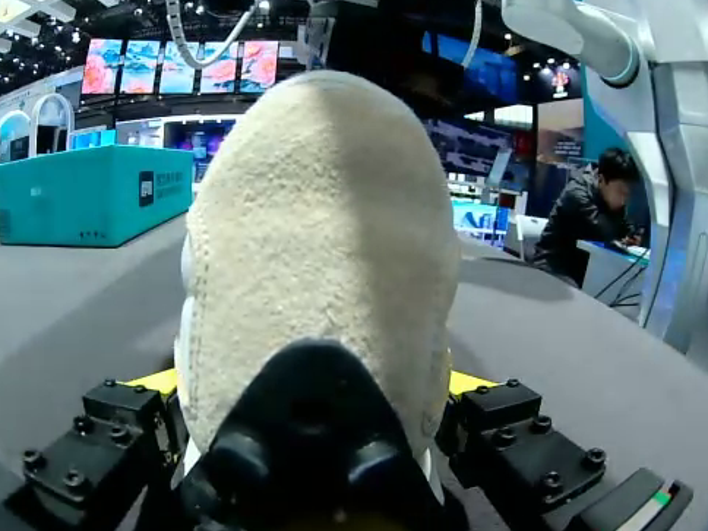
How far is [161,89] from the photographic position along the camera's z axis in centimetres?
398.7

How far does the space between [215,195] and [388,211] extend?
3.7cm

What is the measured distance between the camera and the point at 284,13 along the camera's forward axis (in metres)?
4.041

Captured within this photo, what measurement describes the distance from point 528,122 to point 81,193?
5.762 metres

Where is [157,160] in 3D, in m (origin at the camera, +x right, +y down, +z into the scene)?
(-0.329, -0.178, 0.424)

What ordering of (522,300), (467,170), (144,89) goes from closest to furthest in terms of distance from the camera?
(522,300), (467,170), (144,89)

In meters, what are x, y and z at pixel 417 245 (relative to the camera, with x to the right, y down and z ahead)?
(0.014, -0.004, 0.067)

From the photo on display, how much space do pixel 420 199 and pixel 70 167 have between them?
455 millimetres

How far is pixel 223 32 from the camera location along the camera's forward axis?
393.9cm

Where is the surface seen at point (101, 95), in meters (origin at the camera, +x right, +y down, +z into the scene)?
(-4.456, -3.073, 3.525)

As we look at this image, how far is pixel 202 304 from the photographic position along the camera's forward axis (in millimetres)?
58

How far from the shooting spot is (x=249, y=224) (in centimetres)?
6.0

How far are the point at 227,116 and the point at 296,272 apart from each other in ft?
18.454

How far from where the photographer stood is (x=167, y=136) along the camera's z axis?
169.48 inches

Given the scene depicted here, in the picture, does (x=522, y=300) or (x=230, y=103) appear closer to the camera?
(x=522, y=300)

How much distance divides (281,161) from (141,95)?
19.924 ft

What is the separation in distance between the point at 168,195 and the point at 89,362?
460mm

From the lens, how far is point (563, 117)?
12.513ft

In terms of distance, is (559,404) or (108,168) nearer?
(559,404)

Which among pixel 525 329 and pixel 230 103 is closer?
pixel 525 329

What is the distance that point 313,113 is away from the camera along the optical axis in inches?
2.41

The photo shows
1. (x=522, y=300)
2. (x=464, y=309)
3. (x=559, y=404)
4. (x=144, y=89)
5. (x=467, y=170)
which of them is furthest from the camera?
(x=144, y=89)

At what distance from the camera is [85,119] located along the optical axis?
11.615 feet
